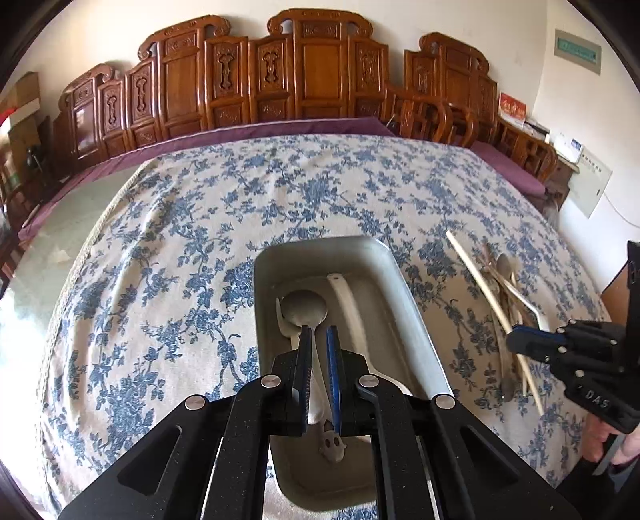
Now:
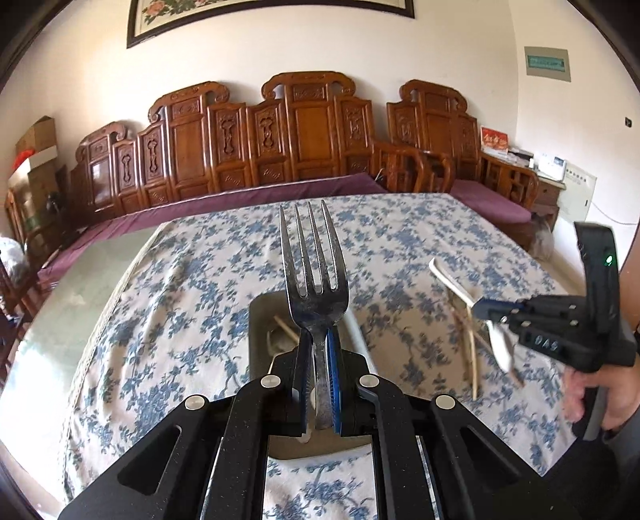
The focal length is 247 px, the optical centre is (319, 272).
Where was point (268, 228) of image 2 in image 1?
[272, 162]
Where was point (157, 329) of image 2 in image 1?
[128, 293]
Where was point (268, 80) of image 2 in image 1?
[275, 15]
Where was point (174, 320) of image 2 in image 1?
[150, 280]
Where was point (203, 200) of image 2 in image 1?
[195, 137]
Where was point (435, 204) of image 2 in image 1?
[459, 158]
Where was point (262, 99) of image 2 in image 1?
[267, 33]
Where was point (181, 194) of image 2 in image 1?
[170, 132]
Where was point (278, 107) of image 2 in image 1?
[284, 42]
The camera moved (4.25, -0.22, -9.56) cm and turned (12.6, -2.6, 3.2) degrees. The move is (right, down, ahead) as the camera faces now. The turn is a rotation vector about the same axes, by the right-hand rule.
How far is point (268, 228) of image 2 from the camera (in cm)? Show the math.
Match in image 1: (272, 162)
Lens distortion: too large to triangulate
Depth ≈ 58.5 cm
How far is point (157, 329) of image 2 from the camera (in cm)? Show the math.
Match in image 1: (128, 293)
Lens distortion: too large to triangulate
Depth ≈ 32.9 cm
